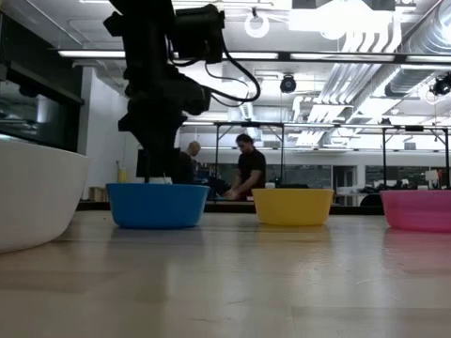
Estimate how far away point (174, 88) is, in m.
0.347
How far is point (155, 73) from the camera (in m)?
0.403
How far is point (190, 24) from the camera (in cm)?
41.0
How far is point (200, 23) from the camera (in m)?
0.412
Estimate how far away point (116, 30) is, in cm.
42.2
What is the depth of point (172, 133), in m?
0.418
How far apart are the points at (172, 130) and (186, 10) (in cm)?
17.1
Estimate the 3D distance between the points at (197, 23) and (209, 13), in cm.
2.3
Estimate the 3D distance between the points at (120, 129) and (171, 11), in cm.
18.3
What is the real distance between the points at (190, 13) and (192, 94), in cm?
14.2
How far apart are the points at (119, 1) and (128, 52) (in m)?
0.073
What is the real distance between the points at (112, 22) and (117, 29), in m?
0.014
